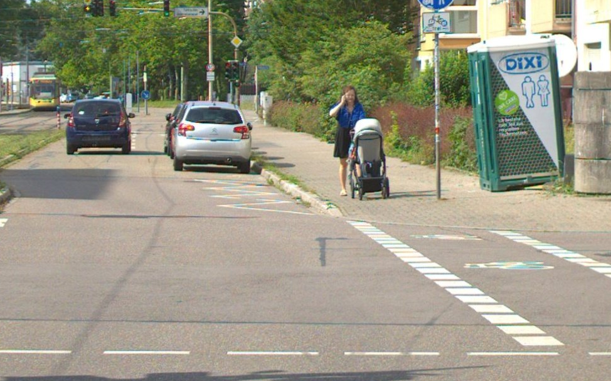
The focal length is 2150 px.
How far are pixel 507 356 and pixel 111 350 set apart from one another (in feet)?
7.62

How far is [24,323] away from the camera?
46.4 feet

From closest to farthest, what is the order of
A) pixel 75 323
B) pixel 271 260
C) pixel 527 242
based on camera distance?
pixel 75 323 < pixel 271 260 < pixel 527 242

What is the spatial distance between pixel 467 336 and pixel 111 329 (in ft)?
7.49

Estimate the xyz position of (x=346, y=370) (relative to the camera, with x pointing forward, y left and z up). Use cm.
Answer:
(1176, -22, -97)

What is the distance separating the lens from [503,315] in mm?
14955

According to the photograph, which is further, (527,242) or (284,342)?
(527,242)

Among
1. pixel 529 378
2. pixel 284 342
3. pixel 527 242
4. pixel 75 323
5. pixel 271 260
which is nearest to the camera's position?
pixel 529 378

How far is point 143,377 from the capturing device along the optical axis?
37.5ft

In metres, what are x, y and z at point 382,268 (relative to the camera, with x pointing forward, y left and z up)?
(19.33, -0.69, -0.69)

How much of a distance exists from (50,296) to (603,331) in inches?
173

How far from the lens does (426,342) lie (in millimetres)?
13236

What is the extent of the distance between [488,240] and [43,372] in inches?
471

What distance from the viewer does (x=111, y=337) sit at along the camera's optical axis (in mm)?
13409

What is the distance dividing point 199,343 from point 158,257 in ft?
23.6

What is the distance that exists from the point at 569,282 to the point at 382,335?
4424mm

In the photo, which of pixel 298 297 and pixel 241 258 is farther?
pixel 241 258

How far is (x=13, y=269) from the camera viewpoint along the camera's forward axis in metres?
18.5

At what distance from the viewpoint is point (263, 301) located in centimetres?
1584

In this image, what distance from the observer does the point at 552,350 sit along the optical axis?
12.8 metres

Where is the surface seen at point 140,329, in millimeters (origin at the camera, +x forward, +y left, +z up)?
(13904, 1068, -890)

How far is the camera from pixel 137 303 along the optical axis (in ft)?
51.1

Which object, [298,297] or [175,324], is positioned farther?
[298,297]
